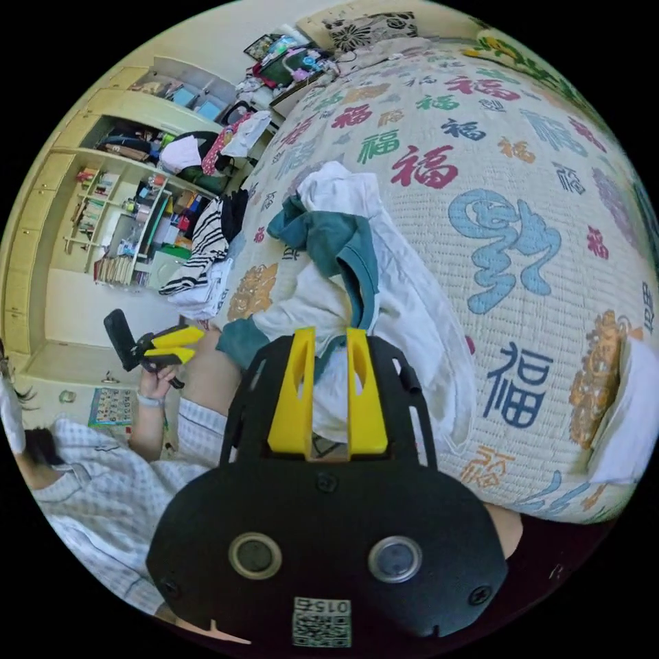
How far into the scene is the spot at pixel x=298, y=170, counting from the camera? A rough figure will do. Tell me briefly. It's about 37 cm away.
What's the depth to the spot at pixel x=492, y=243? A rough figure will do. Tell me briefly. The camera is 15 cm from the spot at pixel x=492, y=243.
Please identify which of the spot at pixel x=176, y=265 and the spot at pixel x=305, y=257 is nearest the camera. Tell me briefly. The spot at pixel x=305, y=257 is closest.
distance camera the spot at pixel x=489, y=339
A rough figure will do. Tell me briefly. I'd estimate 15 cm.
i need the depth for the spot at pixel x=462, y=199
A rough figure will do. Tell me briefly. Looks like 17 cm.
